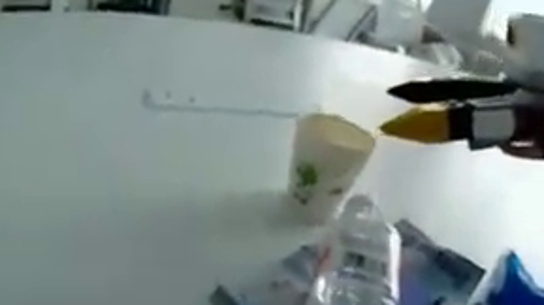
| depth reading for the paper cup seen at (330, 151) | 13 in. |
